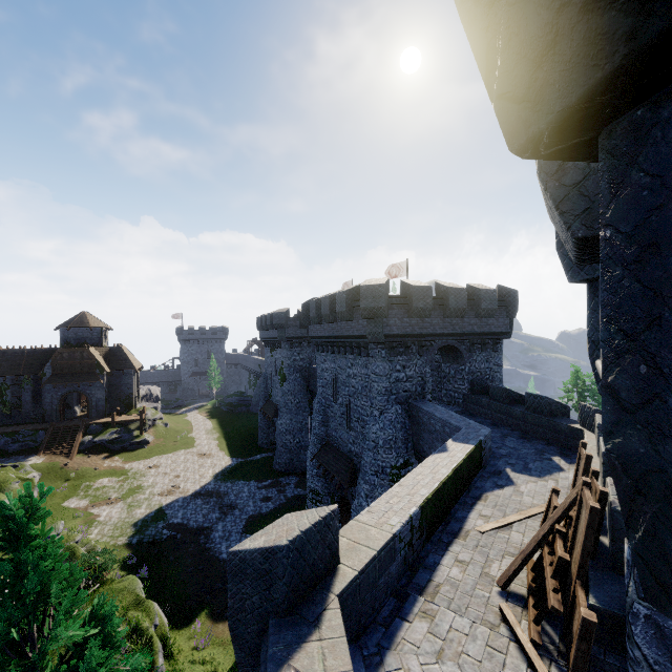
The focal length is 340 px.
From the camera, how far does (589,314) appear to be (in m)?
5.29

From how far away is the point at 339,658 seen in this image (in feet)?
13.1

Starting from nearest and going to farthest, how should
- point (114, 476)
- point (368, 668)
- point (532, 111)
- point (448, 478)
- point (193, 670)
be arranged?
1. point (532, 111)
2. point (368, 668)
3. point (448, 478)
4. point (193, 670)
5. point (114, 476)

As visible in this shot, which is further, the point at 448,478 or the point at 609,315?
the point at 448,478

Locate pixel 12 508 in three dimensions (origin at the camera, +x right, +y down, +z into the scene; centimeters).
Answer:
(-601, 320, 623)

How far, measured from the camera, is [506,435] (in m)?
16.0

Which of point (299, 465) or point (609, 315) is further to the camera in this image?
point (299, 465)

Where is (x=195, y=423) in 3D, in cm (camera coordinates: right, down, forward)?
(-2301, 1439, 5516)

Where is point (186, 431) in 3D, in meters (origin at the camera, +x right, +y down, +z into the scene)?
(-22.67, 14.40, 50.91)

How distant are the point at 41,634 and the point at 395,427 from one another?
1489cm

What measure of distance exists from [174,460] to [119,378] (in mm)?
16268

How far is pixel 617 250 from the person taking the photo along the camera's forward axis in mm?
1183

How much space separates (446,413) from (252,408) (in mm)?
53215

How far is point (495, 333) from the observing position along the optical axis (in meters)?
21.7

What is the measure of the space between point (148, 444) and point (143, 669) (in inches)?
1404

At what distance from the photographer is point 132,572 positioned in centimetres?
2012

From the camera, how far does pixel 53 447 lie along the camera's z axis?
121 ft

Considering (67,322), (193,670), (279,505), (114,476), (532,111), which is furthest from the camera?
(67,322)

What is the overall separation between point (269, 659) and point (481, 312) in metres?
19.9

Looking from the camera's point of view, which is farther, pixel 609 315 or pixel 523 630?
pixel 523 630

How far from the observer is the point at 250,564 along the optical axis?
194 inches

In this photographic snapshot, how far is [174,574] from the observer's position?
20422 millimetres

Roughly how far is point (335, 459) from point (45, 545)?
1787 centimetres
